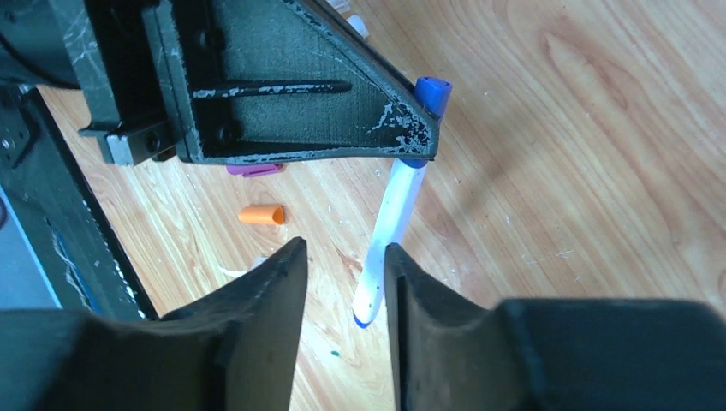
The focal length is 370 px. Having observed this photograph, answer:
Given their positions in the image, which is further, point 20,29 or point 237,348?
point 20,29

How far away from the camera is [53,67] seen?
119 millimetres

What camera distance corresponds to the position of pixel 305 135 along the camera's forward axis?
0.128 m

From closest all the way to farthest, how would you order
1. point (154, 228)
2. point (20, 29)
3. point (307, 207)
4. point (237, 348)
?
point (237, 348) < point (20, 29) < point (307, 207) < point (154, 228)

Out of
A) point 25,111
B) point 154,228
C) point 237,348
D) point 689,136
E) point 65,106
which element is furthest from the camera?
point 25,111

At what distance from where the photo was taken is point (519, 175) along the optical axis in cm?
18.0

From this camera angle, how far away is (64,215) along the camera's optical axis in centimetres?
36.4

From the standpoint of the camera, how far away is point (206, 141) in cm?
12.1

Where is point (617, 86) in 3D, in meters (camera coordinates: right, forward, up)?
(0.112, 0.158, 0.051)

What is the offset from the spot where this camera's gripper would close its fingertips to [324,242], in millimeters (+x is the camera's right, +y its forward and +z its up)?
(-16, 87, -7)

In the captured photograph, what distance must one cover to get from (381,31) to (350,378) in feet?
0.708

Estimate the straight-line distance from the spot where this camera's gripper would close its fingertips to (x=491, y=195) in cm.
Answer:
8.6

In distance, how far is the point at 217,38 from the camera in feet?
0.387

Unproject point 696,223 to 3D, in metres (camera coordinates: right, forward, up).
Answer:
(0.142, 0.154, -0.008)

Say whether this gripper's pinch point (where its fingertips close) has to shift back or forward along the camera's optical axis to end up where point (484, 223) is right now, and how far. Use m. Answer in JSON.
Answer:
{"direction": "forward", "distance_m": 0.042}

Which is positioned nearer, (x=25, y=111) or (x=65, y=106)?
(x=65, y=106)

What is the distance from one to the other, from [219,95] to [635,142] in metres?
0.170

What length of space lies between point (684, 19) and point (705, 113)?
0.126 feet

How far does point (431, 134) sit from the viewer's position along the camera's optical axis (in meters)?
0.121

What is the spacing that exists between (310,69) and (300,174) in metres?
0.122

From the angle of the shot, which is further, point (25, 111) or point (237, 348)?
point (25, 111)

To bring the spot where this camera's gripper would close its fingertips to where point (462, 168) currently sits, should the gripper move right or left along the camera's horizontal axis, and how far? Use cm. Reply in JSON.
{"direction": "right", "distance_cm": 6.0}

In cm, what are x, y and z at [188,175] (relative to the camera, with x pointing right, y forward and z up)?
(-13.1, 28.1, 2.1)

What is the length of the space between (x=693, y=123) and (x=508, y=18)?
0.293 ft

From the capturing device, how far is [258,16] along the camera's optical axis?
0.372 ft

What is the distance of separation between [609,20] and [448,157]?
0.090m

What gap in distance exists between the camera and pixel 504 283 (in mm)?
192
